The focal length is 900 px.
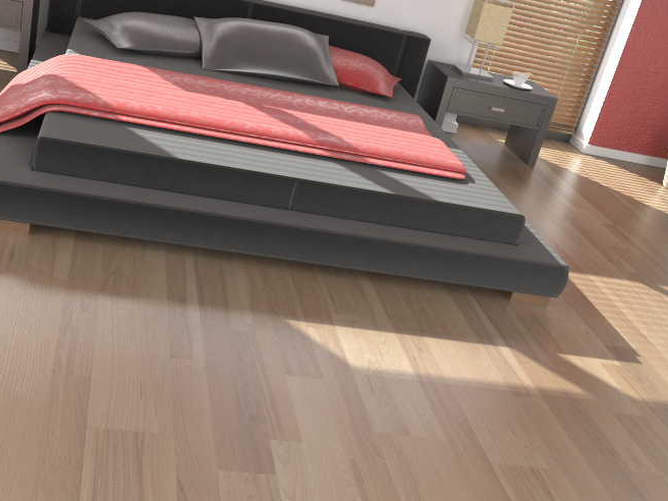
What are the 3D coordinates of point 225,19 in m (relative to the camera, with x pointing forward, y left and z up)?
(4.66, 0.56, 1.18)

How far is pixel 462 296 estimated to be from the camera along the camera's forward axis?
347 centimetres

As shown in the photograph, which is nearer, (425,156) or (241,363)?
(241,363)

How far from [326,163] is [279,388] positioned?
1240mm

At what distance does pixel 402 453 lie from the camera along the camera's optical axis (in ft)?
7.90

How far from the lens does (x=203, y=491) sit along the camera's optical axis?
6.79 ft

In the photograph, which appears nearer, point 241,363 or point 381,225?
point 241,363

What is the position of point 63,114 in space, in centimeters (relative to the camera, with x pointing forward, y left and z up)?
(333, 100, 50)

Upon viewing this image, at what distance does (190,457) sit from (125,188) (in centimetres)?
126

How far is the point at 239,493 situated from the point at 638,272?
2.71 meters

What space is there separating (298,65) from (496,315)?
188 cm

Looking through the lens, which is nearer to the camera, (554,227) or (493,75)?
(554,227)

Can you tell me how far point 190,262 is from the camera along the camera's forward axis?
3171mm

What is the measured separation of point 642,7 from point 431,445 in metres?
4.27

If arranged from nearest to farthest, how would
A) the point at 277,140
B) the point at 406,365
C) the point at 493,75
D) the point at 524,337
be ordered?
1. the point at 406,365
2. the point at 524,337
3. the point at 277,140
4. the point at 493,75

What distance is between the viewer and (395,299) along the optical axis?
330cm

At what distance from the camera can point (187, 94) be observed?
3.80 m

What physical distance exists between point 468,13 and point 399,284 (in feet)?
8.76

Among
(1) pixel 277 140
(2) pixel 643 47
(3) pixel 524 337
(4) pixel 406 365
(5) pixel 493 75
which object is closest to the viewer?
(4) pixel 406 365

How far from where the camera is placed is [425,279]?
134 inches

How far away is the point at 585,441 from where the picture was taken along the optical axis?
270 cm

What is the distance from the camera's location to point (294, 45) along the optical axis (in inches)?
183

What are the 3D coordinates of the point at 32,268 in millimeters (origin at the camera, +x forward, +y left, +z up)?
(2849, 963, -57)
